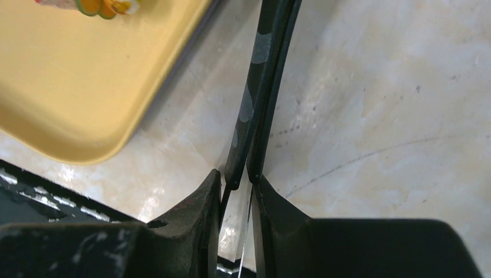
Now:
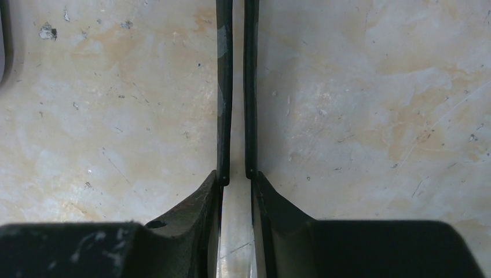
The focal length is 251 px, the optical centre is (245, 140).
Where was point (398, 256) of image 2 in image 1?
on the gripper
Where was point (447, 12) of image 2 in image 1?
out of view
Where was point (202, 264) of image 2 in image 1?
on the gripper
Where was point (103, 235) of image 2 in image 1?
on the gripper
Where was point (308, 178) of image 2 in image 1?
[418, 89]
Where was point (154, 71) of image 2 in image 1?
out of view
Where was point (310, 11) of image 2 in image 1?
out of view
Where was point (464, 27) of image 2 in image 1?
out of view
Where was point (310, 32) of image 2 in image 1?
out of view
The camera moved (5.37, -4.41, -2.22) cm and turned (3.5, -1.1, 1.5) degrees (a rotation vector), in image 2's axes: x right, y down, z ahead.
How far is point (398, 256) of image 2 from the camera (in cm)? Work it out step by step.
In image 1: it moves with the camera, so can't triangulate
Estimated depth ≈ 3.1 cm
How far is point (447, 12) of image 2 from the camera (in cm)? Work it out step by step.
In image 1: out of view, so can't triangulate
Estimated depth ≈ 11.9 cm
